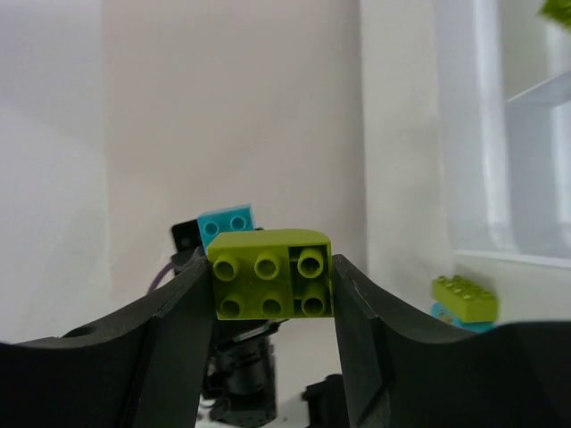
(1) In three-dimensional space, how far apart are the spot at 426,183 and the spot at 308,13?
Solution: 544 millimetres.
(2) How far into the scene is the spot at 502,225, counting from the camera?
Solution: 292 millimetres.
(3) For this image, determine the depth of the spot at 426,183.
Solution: 438 millimetres.
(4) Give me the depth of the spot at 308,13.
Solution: 774 millimetres.
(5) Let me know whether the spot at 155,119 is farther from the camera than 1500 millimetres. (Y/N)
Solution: N.
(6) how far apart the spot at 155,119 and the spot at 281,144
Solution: 278 millimetres.
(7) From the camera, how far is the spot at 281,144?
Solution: 782 millimetres.
